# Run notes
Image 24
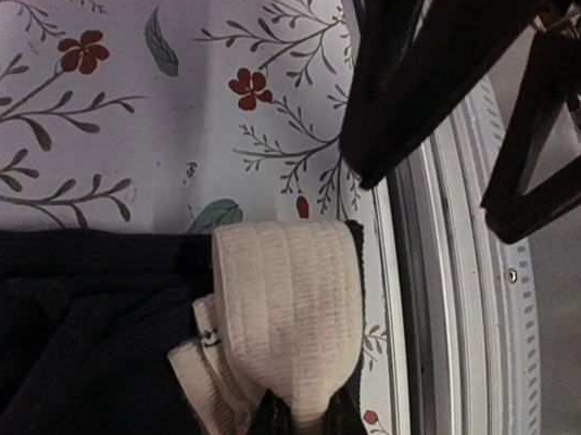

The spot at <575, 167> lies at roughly 8 cm from the camera.
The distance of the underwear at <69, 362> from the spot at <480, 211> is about 22 cm.
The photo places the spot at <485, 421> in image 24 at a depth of 17 cm.
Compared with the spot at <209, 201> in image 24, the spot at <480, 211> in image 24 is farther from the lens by 9 cm.
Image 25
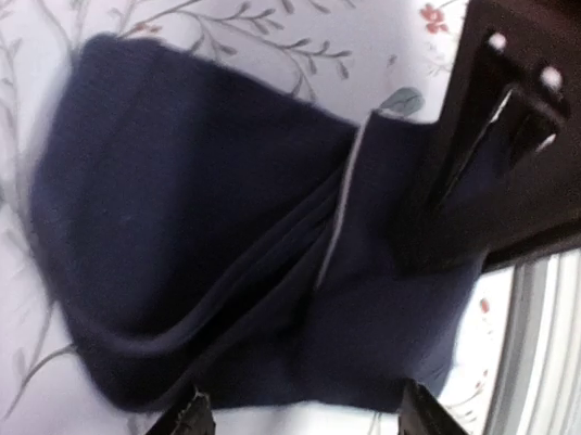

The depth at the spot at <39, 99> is 9 cm.
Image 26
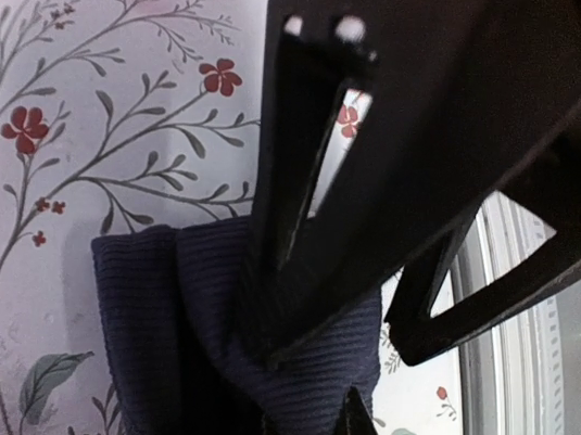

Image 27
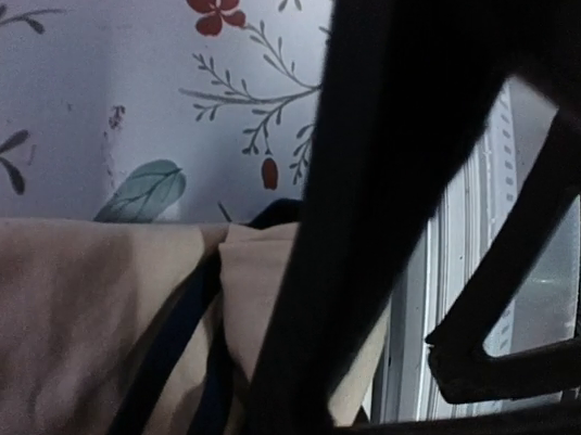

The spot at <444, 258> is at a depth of 16 cm.
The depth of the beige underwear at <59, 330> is 6 cm.
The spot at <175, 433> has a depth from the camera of 7 cm.
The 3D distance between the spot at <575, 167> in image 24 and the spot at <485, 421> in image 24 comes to 16 cm.
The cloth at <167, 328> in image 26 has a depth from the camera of 8 cm.
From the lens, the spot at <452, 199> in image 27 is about 17 cm away.
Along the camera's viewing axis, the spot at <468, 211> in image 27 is 18 cm out.
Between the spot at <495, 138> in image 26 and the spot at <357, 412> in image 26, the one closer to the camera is the spot at <495, 138> in image 26.
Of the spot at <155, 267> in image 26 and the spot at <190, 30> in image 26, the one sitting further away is the spot at <190, 30> in image 26.
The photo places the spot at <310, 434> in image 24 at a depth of 7 cm.
